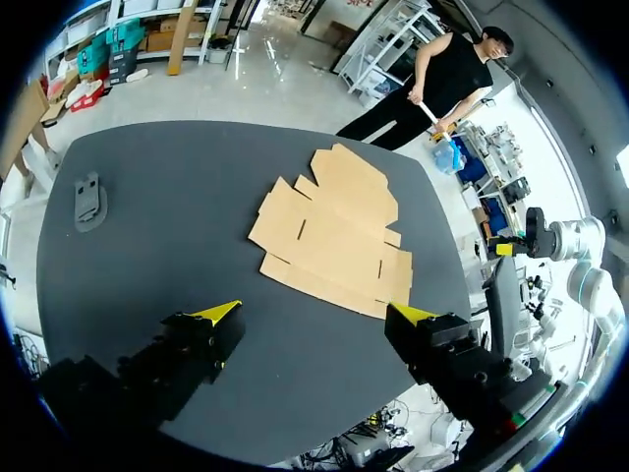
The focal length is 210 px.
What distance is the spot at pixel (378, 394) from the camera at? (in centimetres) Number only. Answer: 31
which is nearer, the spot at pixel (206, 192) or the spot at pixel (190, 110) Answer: spot at pixel (206, 192)
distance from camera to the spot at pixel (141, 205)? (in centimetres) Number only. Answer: 25
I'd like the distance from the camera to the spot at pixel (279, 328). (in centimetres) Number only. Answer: 29
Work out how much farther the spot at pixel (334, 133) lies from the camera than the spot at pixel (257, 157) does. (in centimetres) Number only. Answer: 144
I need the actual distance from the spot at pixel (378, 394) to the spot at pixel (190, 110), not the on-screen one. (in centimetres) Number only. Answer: 188
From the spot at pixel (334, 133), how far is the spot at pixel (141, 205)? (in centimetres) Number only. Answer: 188
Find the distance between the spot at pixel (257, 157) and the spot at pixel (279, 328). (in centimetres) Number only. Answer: 32
